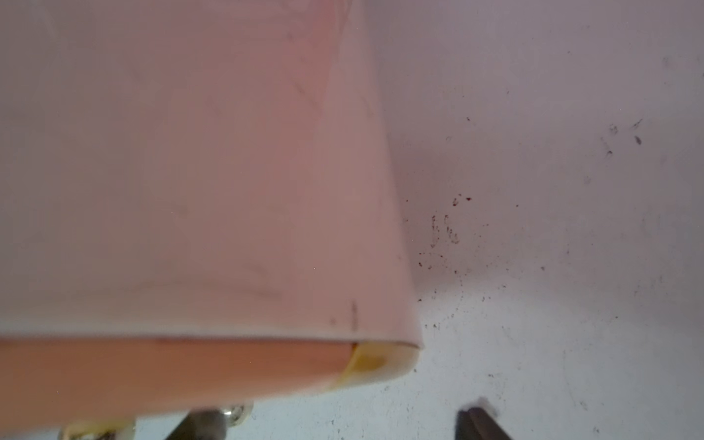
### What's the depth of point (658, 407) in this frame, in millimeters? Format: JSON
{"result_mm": 174}

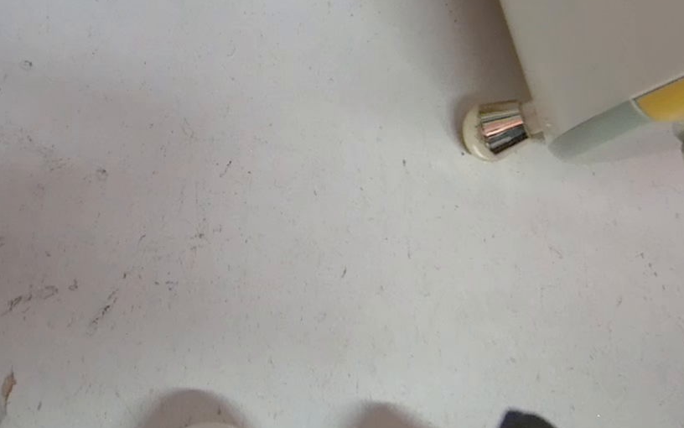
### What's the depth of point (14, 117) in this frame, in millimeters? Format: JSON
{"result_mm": 175}

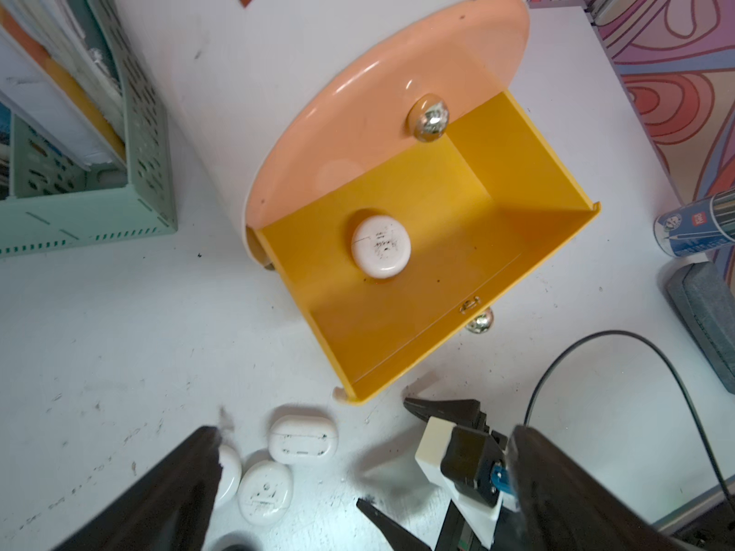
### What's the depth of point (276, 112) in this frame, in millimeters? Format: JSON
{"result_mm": 130}

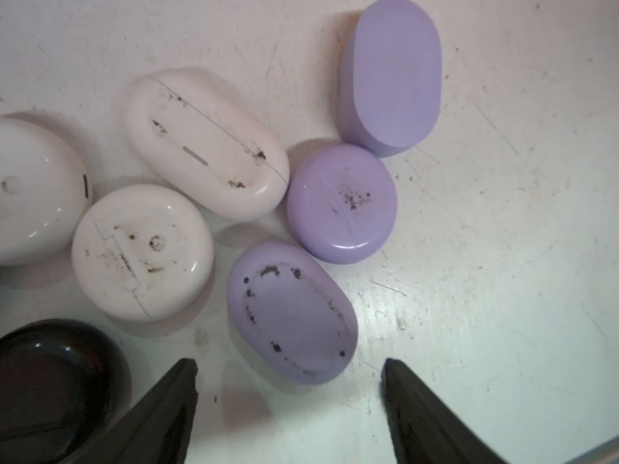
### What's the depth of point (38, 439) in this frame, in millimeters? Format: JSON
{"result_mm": 79}

